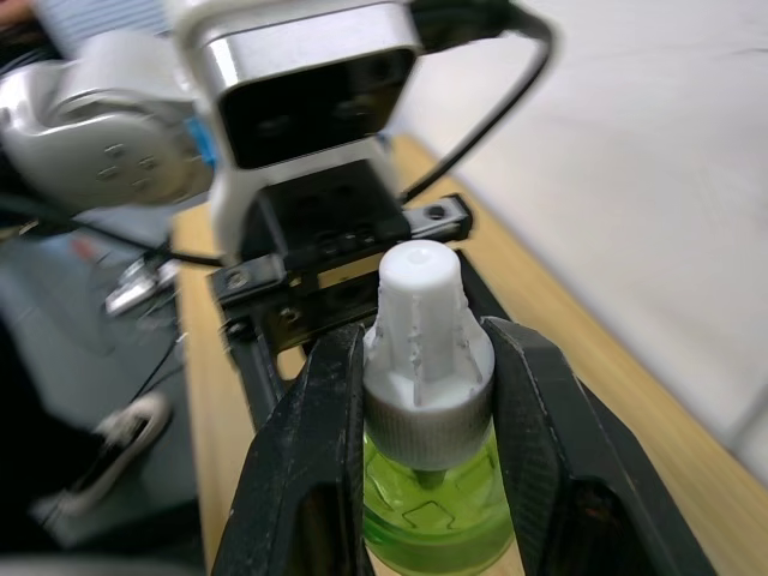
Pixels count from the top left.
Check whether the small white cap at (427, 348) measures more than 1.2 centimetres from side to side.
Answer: yes
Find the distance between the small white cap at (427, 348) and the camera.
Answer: 0.08 metres
